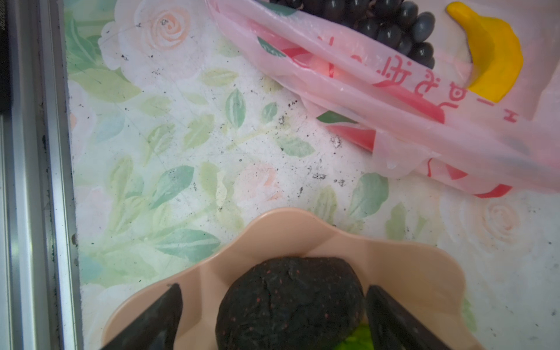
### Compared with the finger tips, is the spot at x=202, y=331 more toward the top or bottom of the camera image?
bottom

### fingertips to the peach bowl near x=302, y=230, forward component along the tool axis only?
around 32 millimetres

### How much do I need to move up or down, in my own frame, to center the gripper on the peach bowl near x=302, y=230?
12 millimetres up

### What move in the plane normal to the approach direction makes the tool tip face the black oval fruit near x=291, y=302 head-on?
10 millimetres to the right and 8 millimetres down

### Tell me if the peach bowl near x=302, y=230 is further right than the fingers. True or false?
true

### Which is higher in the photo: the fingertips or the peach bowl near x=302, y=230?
the peach bowl near x=302, y=230

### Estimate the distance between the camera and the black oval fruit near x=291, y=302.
around 100 millimetres

